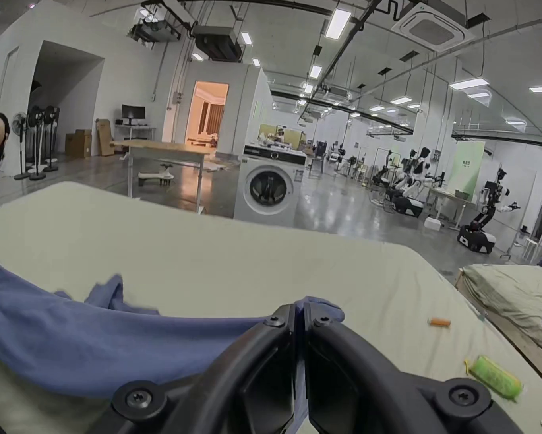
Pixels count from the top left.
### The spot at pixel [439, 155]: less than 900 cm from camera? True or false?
True.

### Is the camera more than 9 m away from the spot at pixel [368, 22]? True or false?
False.

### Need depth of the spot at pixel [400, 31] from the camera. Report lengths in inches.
Approx. 92.7 in.

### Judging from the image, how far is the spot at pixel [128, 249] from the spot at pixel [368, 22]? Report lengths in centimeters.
Approx. 757.7 cm.

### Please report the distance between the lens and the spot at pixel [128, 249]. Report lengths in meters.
Approx. 0.598 m.

